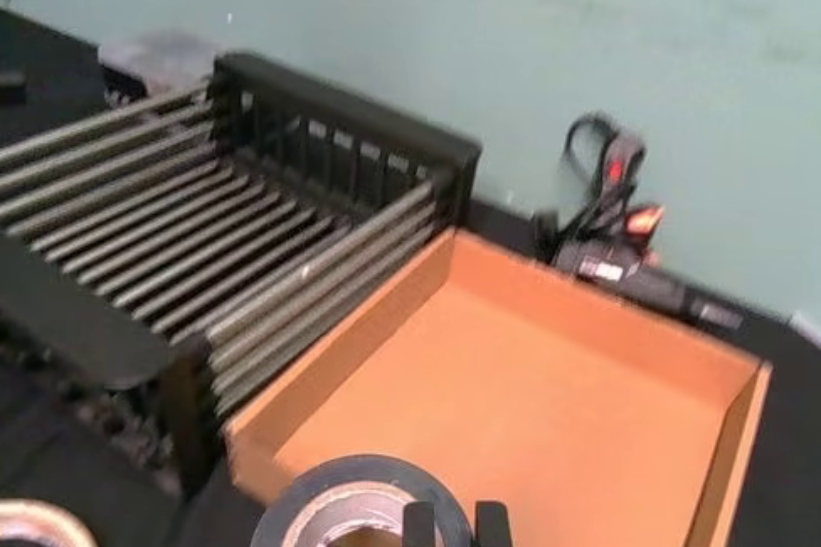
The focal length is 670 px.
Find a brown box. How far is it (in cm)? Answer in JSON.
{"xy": [571, 406], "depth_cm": 37.0}
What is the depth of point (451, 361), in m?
0.387
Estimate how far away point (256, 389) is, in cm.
31.9
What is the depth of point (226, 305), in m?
0.380
